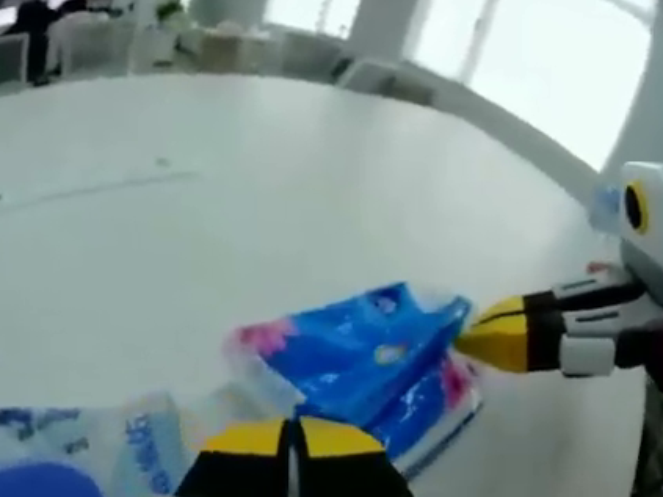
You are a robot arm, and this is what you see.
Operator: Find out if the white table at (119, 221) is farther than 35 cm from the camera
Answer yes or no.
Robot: no
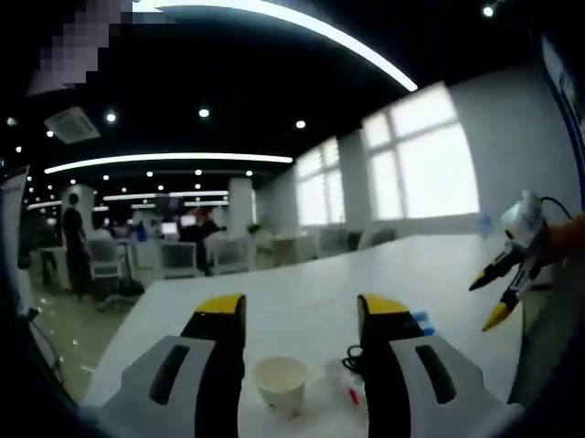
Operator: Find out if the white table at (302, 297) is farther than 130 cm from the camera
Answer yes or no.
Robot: no
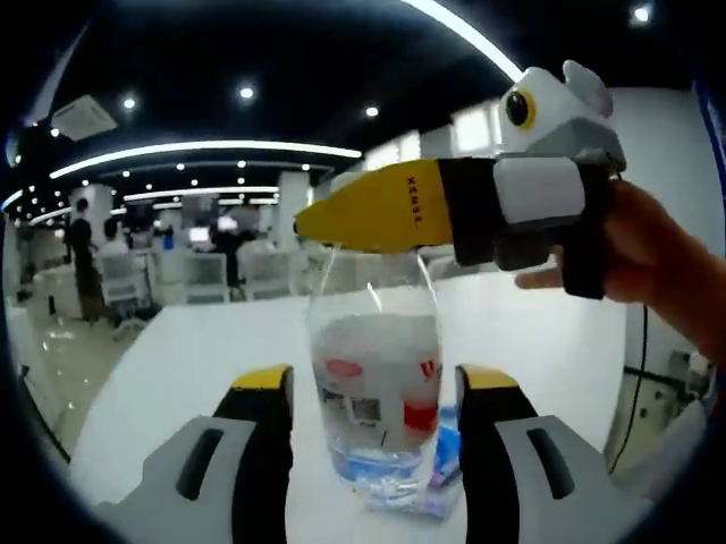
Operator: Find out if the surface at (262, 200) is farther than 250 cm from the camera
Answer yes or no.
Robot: yes
